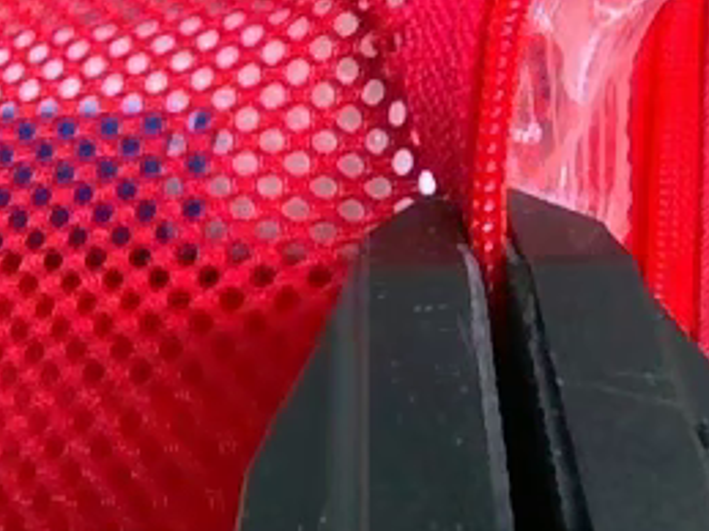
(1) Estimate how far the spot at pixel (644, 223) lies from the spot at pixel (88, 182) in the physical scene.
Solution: 0.066 m
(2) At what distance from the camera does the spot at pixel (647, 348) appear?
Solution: 0.069 m
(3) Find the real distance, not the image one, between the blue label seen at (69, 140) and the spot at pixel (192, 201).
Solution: 0.019 m
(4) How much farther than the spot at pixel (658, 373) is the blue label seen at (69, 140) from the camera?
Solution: 0.057 m
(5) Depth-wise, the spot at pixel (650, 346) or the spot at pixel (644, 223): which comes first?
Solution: the spot at pixel (650, 346)
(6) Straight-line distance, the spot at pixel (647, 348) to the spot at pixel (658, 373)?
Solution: 0.002 m
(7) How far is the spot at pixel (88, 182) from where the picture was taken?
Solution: 0.122 m
